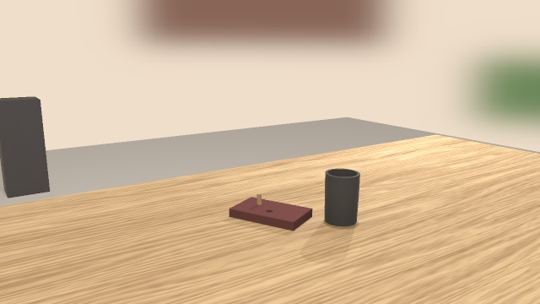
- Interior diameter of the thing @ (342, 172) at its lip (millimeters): 32
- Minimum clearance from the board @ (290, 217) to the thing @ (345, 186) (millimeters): 15
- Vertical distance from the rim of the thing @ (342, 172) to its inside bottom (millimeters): 49
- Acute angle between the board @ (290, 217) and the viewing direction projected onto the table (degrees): 61
